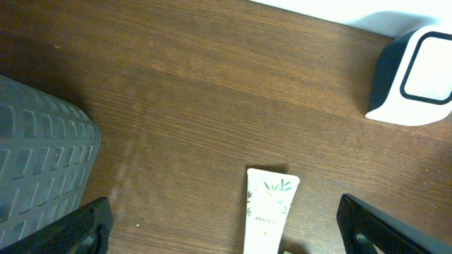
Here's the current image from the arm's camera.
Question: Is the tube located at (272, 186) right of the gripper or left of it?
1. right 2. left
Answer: 1

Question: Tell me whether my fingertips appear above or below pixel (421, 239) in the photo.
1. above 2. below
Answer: 1

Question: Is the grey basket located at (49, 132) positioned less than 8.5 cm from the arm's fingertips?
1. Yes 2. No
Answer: 2

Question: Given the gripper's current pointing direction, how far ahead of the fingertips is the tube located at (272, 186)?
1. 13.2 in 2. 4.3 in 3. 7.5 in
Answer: 3

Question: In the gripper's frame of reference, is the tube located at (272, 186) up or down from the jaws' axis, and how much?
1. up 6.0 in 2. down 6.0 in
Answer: 2

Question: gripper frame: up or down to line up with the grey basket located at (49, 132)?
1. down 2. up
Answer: 1

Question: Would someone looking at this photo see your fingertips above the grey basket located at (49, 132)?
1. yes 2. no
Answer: 2

